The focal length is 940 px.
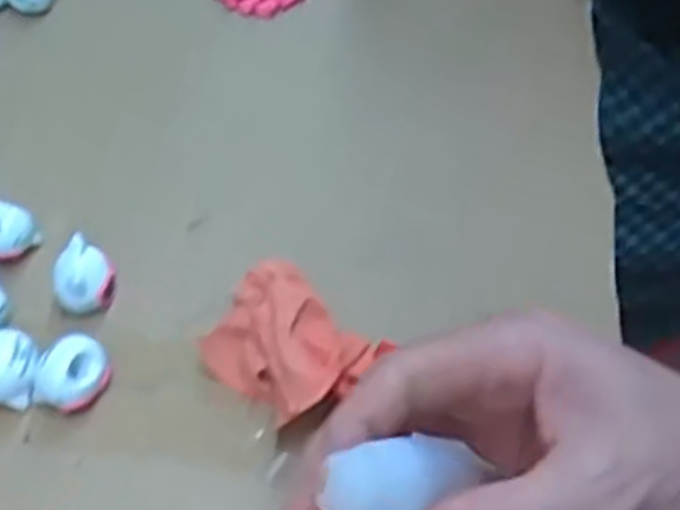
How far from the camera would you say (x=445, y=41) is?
20.40 inches

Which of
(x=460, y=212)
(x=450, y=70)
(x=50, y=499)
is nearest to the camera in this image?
(x=50, y=499)

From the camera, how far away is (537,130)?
1.752ft

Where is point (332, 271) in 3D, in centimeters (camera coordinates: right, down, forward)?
(-0.5, 1.0, 60.9)

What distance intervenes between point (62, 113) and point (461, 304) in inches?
10.88

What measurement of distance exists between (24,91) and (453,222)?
27.0 cm

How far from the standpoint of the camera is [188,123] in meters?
0.567

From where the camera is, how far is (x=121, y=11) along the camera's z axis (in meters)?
0.530

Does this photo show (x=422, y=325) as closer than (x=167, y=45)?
No

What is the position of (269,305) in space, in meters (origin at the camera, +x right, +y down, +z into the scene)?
(-0.024, 0.018, 0.324)

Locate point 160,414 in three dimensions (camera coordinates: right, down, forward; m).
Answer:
(-0.063, 0.056, 0.331)

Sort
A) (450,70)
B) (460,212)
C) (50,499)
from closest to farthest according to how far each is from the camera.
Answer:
(50,499) → (450,70) → (460,212)

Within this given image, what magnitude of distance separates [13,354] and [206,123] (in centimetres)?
27.0

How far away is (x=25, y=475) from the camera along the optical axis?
1.023ft

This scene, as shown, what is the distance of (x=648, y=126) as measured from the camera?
59.9cm

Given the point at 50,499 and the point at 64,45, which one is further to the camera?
the point at 64,45

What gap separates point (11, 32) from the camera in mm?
542

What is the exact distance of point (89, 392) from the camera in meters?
0.325

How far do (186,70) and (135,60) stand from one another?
0.097 feet

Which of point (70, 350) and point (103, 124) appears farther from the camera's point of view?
point (103, 124)

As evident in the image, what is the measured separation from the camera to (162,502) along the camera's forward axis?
0.303 meters

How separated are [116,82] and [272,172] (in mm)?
106

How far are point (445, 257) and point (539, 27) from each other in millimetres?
160
